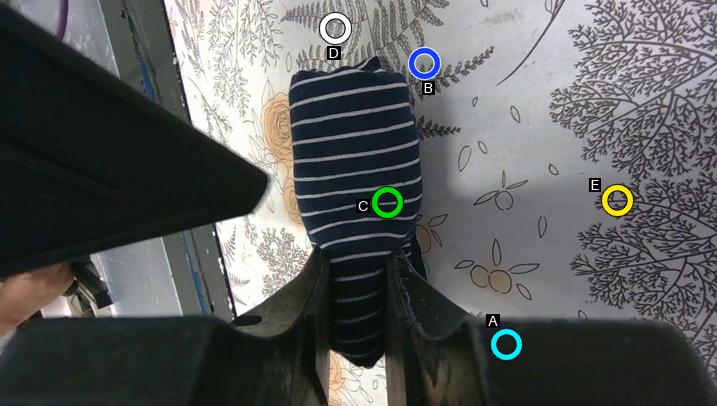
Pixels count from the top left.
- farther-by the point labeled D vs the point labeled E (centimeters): 5.4
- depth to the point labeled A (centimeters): 3.4
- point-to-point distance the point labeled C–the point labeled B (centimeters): 5.5
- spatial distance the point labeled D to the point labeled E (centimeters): 12.7
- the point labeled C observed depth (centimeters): 12.4
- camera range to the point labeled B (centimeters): 13.5
